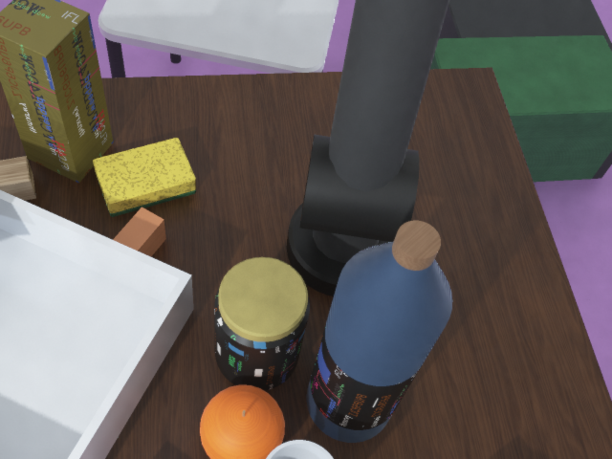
what is distance between the box near (54,84) and the jar near (260,322)
In cm, please. Just the number.
Answer: 31.4
Give the depth of the block near (142,232) relative to the camera. In cm, please. Just the number.
Answer: 79.4
Let me check the distance from the sponge near (144,176) to the block near (142,232). In cm, please. Just the number.
Answer: 8.3
Determine whether the point at (98,354) is located at a distance greater than 100 cm from the camera. Write 1 for yes and 0 for no.
Answer: 0
Please give distance of the point at (345,322) from the point at (98,354). In cm, please. Just the number.
Answer: 31.8
The point at (345,322) closer than the jar near (260,322)? Write 1 for yes and 0 for no.
Answer: 1
Range to the sponge near (144,176), in cm? Just the number.
Answer: 84.6
